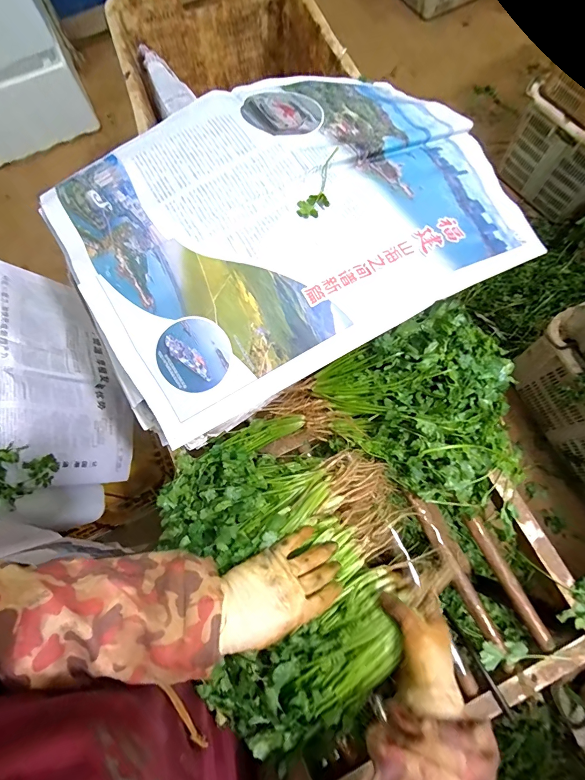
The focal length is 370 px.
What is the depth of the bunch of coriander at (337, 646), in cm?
46.6
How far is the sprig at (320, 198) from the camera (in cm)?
39.7
